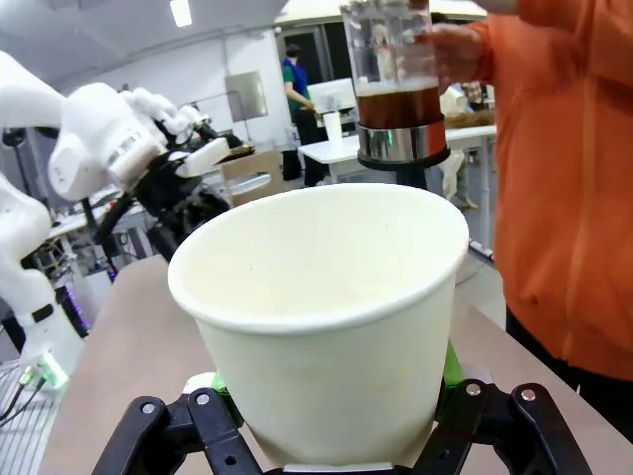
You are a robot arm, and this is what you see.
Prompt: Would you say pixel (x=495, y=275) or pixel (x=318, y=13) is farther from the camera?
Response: pixel (x=318, y=13)

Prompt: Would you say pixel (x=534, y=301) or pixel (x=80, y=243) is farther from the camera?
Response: pixel (x=80, y=243)

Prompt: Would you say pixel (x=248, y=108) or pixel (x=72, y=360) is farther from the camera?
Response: pixel (x=248, y=108)

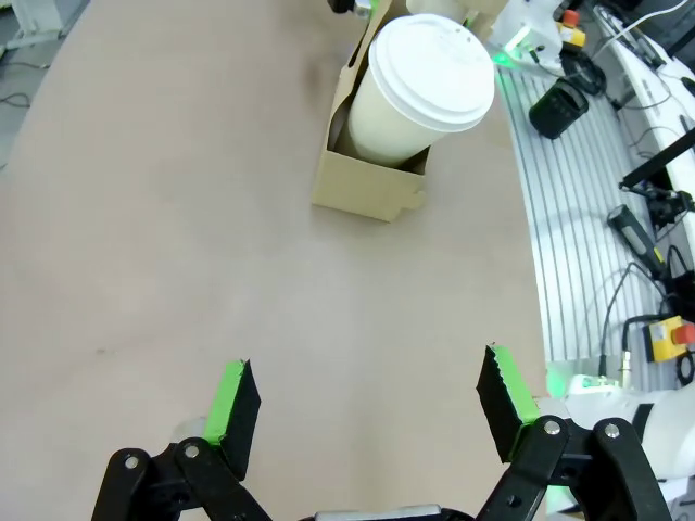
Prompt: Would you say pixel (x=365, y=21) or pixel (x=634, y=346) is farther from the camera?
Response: pixel (x=634, y=346)

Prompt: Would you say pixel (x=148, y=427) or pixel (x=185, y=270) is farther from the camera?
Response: pixel (x=185, y=270)

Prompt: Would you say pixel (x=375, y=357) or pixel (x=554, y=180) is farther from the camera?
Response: pixel (x=554, y=180)

